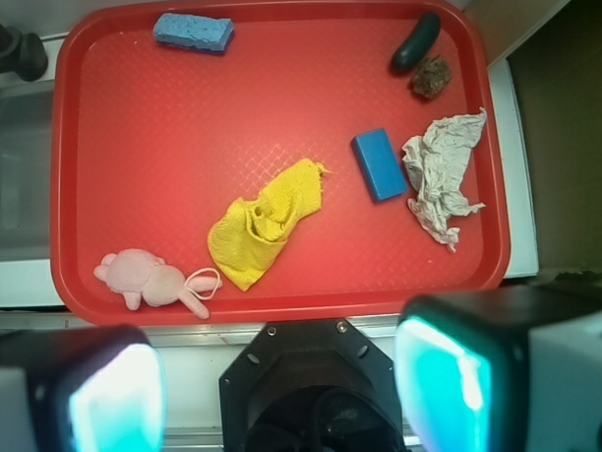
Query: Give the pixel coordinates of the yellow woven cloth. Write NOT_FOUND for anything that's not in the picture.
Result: (264, 226)
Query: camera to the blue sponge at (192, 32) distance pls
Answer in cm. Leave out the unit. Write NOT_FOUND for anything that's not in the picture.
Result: 29.6
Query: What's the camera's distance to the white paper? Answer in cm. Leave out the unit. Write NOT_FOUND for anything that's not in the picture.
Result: 30.7
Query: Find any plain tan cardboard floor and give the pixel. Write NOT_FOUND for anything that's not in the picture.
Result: NOT_FOUND
